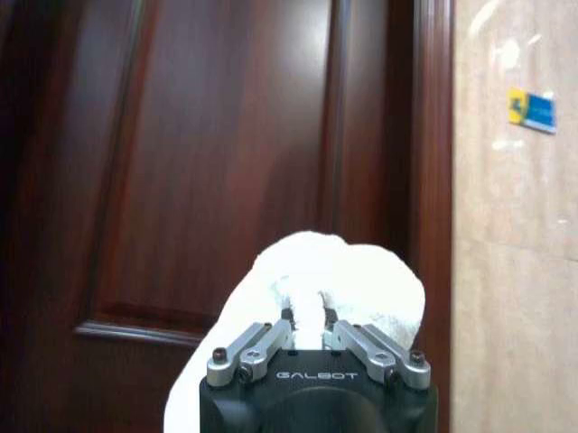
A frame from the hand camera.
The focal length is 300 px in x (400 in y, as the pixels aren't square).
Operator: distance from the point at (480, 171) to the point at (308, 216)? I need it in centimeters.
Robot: 35 centimeters
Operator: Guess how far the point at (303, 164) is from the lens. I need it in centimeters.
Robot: 61 centimeters
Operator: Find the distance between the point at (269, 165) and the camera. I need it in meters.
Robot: 0.60 meters
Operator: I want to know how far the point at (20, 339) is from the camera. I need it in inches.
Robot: 18 inches
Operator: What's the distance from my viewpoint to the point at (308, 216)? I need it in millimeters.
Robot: 600 millimeters
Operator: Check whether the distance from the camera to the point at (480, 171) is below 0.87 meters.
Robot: yes
